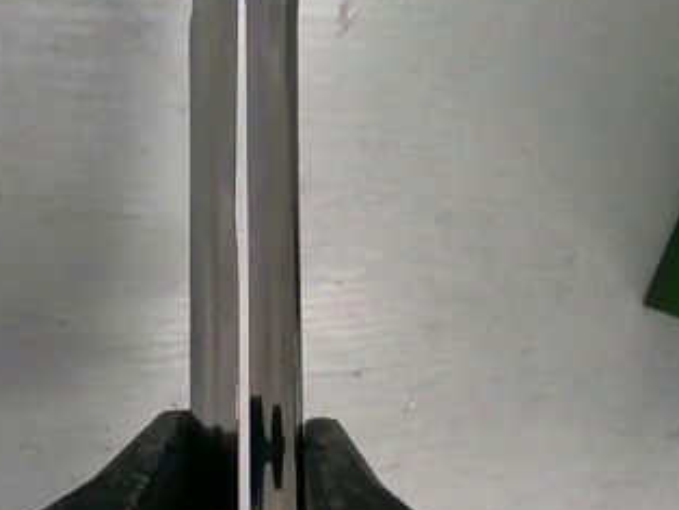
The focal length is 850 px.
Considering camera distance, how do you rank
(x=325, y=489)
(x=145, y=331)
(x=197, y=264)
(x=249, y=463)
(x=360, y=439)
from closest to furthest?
(x=325, y=489), (x=249, y=463), (x=197, y=264), (x=145, y=331), (x=360, y=439)

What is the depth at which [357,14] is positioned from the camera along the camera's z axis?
0.193 m

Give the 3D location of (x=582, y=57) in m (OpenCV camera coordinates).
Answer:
(0.060, -0.048, 0.219)

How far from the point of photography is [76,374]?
0.612 feet

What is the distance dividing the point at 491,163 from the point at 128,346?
0.099m

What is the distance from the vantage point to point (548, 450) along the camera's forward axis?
0.809 feet

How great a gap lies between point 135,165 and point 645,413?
170 mm

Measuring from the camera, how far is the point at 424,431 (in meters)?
0.228

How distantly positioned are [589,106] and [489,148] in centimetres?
3.0

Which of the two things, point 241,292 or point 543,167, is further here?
point 543,167

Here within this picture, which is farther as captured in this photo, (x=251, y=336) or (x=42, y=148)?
(x=42, y=148)

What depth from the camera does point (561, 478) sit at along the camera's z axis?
9.89 inches

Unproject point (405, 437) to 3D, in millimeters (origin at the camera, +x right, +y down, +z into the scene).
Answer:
(18, 49, 226)

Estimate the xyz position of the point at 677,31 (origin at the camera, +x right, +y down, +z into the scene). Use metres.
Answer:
(0.086, -0.056, 0.228)

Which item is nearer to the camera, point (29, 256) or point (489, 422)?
point (29, 256)

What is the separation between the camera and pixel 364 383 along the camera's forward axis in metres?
0.216

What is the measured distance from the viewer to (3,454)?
0.603 feet

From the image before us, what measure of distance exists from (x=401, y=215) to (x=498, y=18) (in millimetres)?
51

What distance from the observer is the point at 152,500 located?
0.340ft

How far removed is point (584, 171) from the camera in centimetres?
22.7

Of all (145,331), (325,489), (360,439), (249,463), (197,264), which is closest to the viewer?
(325,489)

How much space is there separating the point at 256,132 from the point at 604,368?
0.448 feet

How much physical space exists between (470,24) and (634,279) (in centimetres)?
8.9
